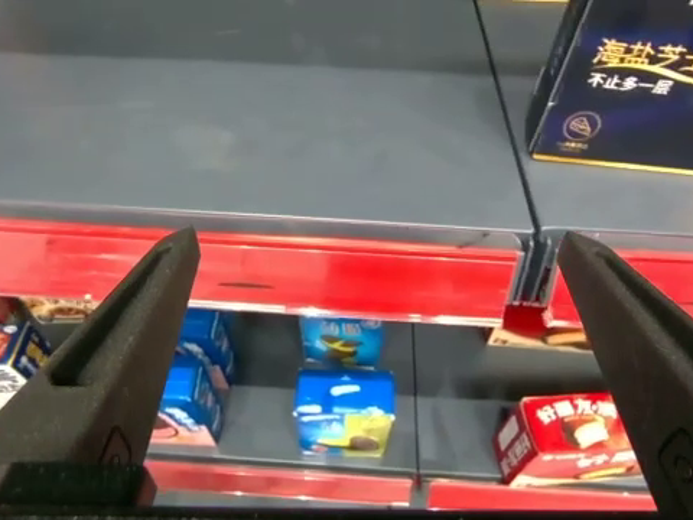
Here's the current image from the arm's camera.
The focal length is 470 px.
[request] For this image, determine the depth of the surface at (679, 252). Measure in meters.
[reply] 0.209 meters
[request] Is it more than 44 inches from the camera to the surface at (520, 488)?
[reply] no
